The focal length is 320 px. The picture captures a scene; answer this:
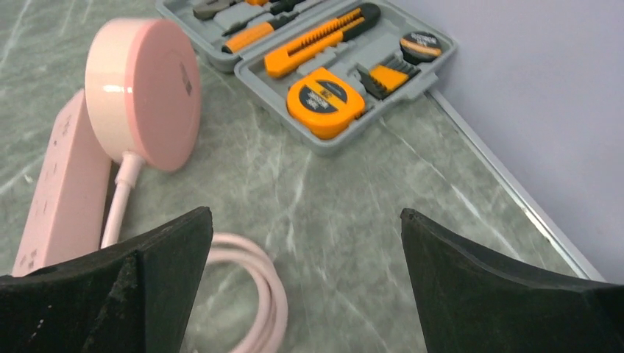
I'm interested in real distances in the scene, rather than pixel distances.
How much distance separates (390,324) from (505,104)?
0.225m

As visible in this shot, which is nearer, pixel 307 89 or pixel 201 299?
pixel 201 299

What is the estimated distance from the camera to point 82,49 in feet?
1.026

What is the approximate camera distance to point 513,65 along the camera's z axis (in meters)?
0.273

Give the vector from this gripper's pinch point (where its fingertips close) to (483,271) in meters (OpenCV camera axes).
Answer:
(0.046, 0.005, -0.073)

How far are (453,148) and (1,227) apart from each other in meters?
0.351

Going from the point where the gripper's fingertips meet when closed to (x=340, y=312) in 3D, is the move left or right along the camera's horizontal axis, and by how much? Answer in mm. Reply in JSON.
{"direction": "right", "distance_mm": 20}

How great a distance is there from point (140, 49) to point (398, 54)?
0.773 ft

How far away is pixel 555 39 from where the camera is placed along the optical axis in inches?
9.29

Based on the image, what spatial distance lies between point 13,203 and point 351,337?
25.6 centimetres

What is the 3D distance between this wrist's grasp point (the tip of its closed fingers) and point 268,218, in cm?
9.4

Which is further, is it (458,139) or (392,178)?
(458,139)

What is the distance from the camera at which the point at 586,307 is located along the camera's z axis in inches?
1.84

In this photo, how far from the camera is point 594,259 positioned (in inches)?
10.50

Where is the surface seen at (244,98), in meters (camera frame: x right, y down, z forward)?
(-0.068, -0.071, 0.296)

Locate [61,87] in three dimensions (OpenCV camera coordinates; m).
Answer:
(-0.233, -0.079, 0.286)

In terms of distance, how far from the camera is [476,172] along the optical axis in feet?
0.894

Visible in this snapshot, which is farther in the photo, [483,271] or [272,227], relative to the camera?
[272,227]

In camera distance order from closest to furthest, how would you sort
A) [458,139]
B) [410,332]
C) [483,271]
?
1. [483,271]
2. [410,332]
3. [458,139]

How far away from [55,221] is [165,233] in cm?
12.5

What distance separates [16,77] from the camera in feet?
0.944

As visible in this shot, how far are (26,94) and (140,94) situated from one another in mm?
188

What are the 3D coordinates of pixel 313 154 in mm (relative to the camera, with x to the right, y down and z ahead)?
(-3, -18, 270)

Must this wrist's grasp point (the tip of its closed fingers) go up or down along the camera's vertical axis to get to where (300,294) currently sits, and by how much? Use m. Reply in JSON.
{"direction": "down", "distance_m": 0.061}

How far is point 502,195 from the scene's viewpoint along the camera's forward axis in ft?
0.863

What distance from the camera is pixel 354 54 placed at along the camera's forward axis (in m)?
0.319

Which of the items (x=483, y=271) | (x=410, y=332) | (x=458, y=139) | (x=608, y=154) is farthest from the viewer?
(x=458, y=139)
